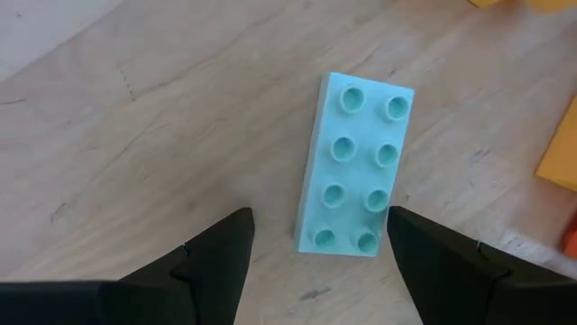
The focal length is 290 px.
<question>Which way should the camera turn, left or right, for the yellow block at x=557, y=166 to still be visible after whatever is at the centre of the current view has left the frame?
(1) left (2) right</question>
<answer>(2)</answer>
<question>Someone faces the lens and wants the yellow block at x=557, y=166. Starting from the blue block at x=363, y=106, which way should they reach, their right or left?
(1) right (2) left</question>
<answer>(2)</answer>
